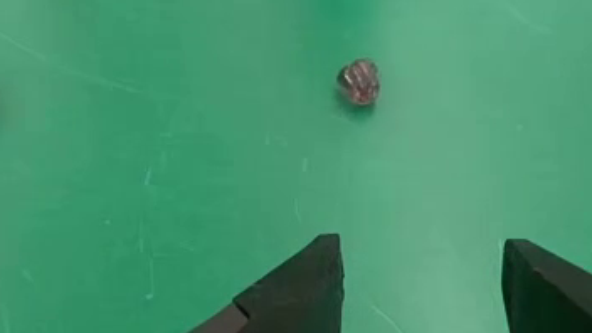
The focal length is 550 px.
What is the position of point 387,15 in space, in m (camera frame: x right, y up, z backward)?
(0.051, 0.084, -0.300)

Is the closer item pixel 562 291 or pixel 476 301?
pixel 562 291

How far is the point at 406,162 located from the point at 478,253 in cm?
5.4

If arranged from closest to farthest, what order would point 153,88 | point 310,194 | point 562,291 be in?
point 562,291 < point 310,194 < point 153,88

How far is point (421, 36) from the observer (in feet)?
0.959

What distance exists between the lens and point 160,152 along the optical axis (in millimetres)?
265

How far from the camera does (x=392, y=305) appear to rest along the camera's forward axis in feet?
0.734

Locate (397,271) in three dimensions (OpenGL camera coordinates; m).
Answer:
(0.044, -0.045, -0.231)

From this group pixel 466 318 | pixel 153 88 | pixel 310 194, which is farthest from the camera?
pixel 153 88

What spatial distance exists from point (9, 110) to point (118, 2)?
8.0 cm

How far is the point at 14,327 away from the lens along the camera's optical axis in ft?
0.752

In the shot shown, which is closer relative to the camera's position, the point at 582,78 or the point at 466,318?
the point at 466,318

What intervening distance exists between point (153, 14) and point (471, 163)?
0.186m

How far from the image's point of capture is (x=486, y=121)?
0.265 m

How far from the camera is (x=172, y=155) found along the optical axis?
10.37 inches

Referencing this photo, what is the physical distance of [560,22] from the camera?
294 mm

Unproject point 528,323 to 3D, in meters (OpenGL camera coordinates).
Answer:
(0.038, -0.026, -0.085)

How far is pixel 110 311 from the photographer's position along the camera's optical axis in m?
0.230

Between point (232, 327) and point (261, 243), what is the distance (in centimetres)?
17.0

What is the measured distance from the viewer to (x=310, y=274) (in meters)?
0.087

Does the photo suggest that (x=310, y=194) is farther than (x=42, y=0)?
No

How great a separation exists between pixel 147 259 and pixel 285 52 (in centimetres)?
12.4

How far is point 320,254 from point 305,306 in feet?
0.067
